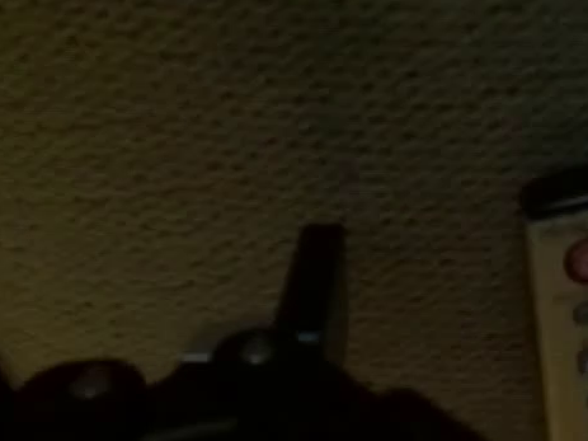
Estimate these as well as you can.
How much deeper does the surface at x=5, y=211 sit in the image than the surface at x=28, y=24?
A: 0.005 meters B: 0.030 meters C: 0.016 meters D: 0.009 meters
B: 0.030 meters
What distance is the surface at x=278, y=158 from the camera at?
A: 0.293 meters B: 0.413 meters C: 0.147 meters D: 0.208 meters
C: 0.147 meters
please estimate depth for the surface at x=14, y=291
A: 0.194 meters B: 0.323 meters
A: 0.194 meters
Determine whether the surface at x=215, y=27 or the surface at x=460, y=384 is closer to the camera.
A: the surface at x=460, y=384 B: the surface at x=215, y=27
B: the surface at x=215, y=27
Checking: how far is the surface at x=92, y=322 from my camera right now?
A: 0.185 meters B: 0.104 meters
A: 0.185 meters
